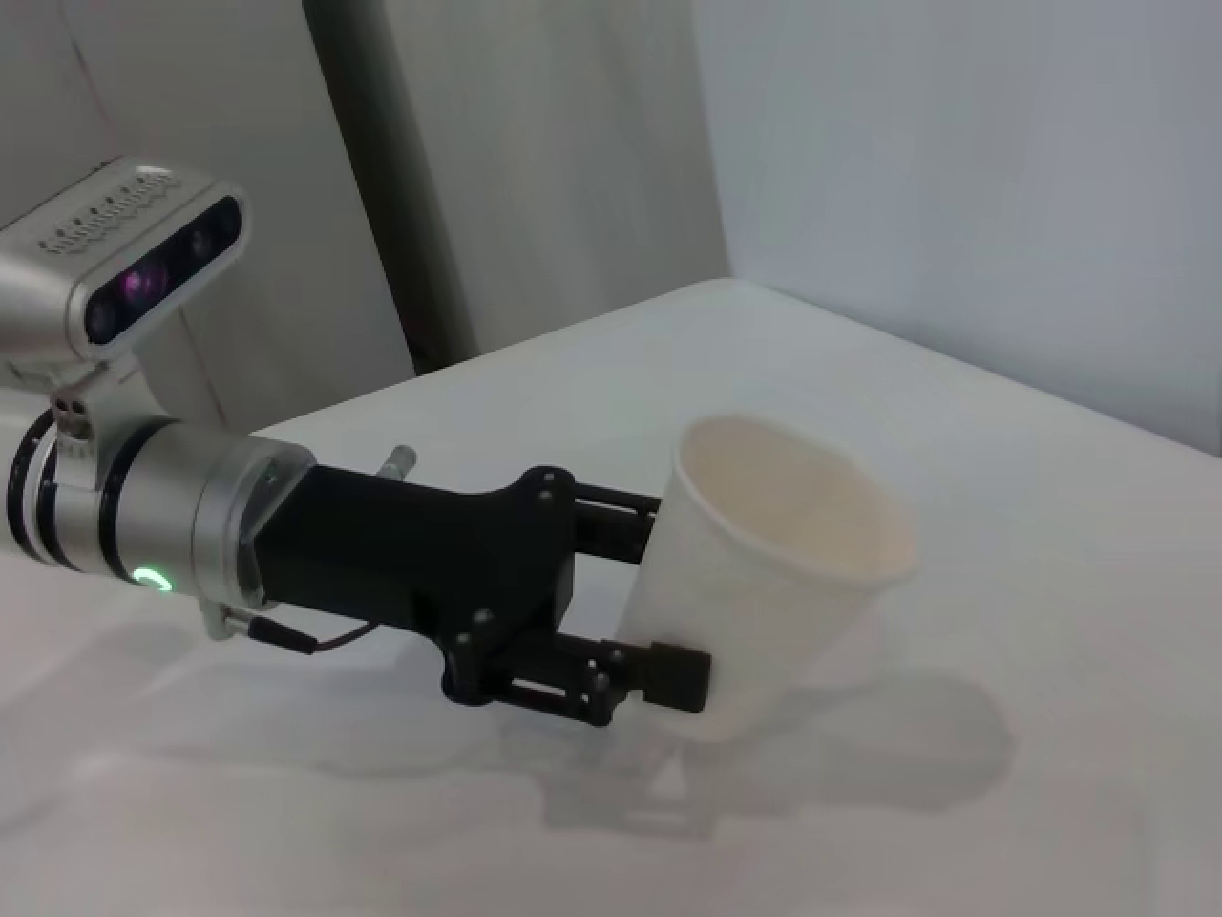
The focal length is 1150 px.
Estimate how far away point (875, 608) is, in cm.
45.6
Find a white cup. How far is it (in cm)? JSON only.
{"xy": [770, 597], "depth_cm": 32.3}
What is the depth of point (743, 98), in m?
0.747
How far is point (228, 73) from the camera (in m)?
1.476
